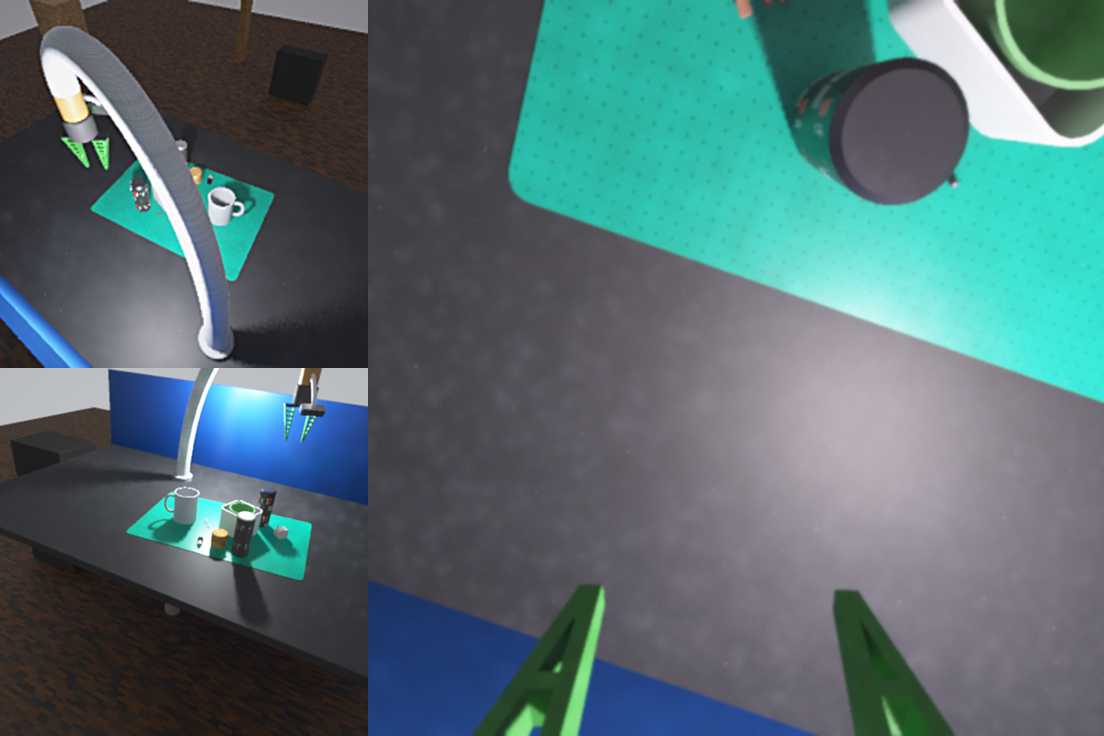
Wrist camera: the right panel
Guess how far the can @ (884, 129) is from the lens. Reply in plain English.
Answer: The camera is 23.5 cm from the can @ (884, 129).
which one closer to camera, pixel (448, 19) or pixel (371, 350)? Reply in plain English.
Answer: It looks like pixel (448, 19) is nearer.
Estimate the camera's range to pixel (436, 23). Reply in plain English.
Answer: Looks like 33.3 cm.
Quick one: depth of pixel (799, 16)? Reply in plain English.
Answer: I'd estimate 33.8 cm.
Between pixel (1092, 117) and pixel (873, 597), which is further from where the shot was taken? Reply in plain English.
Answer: Pixel (873, 597) is more distant.
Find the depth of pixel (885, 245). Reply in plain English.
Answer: The depth is 38.8 cm.
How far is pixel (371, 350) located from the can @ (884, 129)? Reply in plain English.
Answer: My estimate is 35.1 cm.
